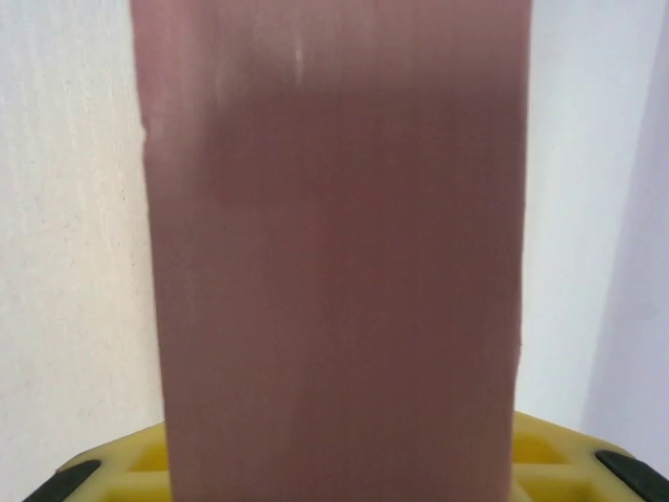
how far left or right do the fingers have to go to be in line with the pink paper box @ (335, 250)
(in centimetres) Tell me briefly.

Should be 0.1 cm to the left.

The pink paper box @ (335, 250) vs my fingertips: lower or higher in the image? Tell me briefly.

In the image, the pink paper box @ (335, 250) appears higher than the fingertips.

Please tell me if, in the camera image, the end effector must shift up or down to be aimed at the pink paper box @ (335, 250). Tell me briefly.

Up, in its own frame.

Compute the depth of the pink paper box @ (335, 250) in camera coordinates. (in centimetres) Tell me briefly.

Roughly 5.2 cm.

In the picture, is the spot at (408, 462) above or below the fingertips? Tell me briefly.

In the picture, the spot at (408, 462) is below the fingertips.

